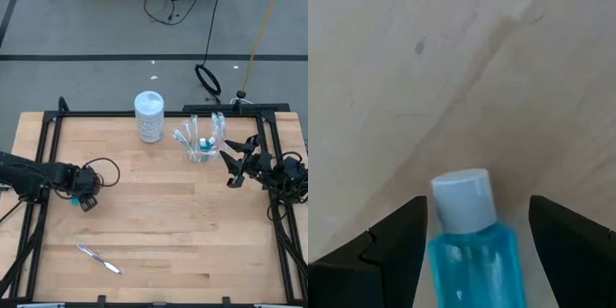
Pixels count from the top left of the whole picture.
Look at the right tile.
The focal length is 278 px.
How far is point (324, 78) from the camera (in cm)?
12.1
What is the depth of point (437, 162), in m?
0.12
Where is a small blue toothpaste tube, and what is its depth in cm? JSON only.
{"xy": [473, 256], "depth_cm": 10.8}
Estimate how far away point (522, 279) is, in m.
0.12
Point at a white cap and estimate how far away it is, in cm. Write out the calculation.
Position in the image: (462, 198)
Edge pixels: (457, 170), (470, 232)
Apparent size = √((470 - 457)² + (232 - 170)²) = 63 px
True size ≈ 2.5 cm
Distance from the camera = focal length · true size / apparent size = 278 · 2.5 / 63 = 11.0 cm
